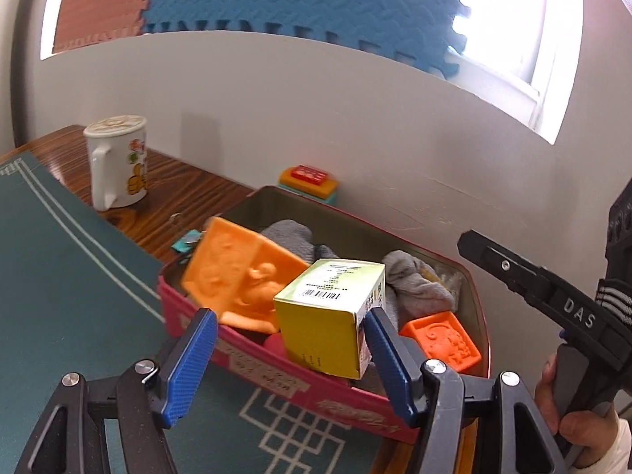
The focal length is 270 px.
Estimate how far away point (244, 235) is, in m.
0.154
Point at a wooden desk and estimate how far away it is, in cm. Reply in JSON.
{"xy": [180, 193], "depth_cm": 35.0}
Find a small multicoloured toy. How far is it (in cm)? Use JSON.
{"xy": [309, 180], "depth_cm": 31.2}
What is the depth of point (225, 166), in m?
0.399
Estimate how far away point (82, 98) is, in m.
0.485
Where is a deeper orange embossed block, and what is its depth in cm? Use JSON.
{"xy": [441, 338], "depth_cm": 17.1}
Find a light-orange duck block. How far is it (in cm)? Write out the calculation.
Position in the image: (241, 274)
Edges: (220, 323), (262, 235)
Size in pixels = sqrt((262 - 220)^2 + (323 - 235)^2) = 98 px
Real size: about 5.4 cm
Distance = focal length * real size / size in pixels = 270 * 5.4 / 98 = 14.9 cm
